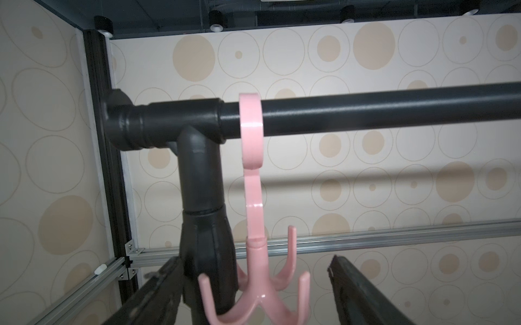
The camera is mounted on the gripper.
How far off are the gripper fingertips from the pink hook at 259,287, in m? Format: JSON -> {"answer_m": 0.013}
